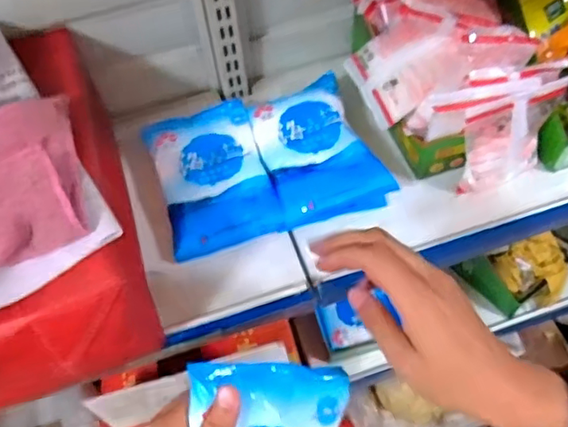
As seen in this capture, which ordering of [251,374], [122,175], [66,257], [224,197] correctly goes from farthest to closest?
[122,175] > [224,197] > [66,257] > [251,374]

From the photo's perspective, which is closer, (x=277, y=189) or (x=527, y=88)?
(x=527, y=88)

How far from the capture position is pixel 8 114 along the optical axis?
477 mm

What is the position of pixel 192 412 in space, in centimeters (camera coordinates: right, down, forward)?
(-5.7, 12.2, 34.8)

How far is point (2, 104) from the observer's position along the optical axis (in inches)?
18.90

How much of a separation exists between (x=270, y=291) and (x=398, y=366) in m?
0.221

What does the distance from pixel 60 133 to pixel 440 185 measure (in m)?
0.375

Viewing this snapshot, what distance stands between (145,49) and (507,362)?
0.507 metres

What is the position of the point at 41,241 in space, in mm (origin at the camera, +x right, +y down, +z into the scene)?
(-177, 21, 413)

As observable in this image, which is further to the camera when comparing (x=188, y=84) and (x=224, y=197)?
(x=188, y=84)

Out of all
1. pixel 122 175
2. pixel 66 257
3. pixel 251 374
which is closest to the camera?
pixel 251 374

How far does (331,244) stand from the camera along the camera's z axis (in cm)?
38.6

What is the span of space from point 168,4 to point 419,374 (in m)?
0.503

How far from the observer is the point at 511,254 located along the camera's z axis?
0.882m

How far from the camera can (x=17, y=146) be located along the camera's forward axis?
456 millimetres

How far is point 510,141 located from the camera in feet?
1.773

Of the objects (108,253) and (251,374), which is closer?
(251,374)

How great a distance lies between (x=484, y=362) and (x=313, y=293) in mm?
233

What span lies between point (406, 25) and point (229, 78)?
0.212 m

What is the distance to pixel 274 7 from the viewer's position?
0.648m

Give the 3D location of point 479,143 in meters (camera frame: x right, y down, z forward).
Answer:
(0.188, -0.067, 0.543)

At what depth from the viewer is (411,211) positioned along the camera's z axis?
2.001 ft

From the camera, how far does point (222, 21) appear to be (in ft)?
1.975
